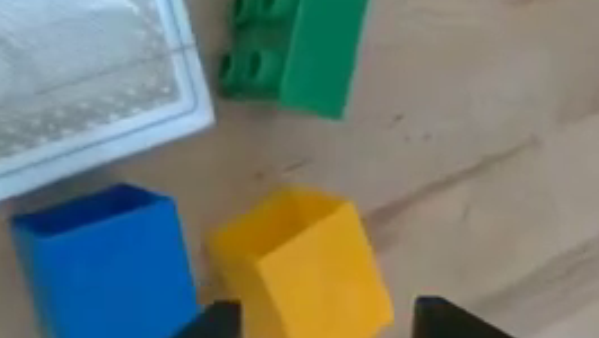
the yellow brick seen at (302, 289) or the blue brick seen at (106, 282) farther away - the yellow brick
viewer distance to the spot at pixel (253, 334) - 0.202 m
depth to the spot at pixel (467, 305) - 0.256 m
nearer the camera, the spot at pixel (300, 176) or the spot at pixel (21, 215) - the spot at pixel (21, 215)
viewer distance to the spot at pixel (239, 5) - 0.192 m
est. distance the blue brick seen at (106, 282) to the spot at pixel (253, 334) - 0.061 m
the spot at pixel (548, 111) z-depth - 0.268 m
